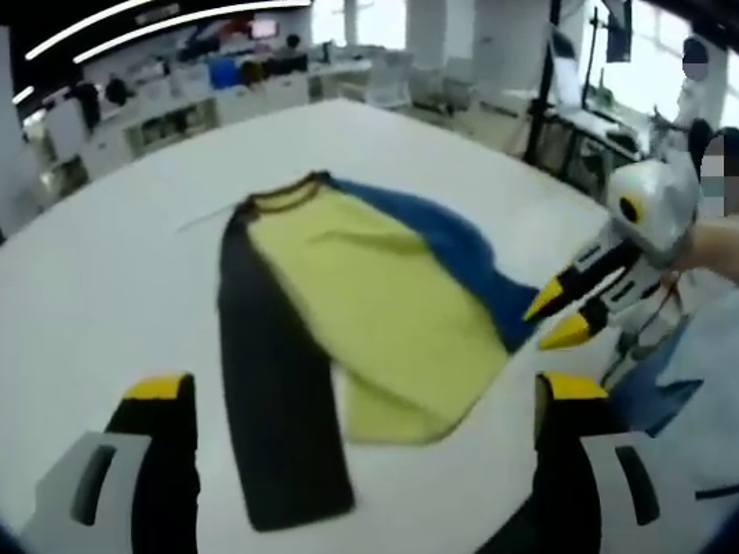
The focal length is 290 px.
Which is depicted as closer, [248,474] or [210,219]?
[248,474]

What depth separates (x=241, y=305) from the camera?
0.307 metres

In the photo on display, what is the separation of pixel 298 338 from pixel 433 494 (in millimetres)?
193

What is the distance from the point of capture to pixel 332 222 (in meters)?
0.420

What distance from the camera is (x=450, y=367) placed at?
0.261m

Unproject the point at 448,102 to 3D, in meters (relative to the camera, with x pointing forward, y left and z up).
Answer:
(2.941, -0.961, 2.047)

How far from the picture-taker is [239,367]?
0.844 ft

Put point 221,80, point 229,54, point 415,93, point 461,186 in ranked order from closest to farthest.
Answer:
1. point 461,186
2. point 221,80
3. point 415,93
4. point 229,54

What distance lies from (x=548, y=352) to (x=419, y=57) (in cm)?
472.6

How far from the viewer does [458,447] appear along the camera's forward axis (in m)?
0.210

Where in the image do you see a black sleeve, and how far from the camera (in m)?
(276, 400), 0.237 m

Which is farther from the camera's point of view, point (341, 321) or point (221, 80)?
point (221, 80)

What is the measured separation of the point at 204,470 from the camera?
0.597 feet

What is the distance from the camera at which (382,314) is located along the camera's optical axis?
0.304m

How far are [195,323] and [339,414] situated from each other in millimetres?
196

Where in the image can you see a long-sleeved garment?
(366, 303)

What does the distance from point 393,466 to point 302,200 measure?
0.407 m

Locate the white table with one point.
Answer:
[62,290]

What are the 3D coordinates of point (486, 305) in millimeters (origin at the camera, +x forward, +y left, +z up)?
(284, -119, -30)

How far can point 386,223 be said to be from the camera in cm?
39.3
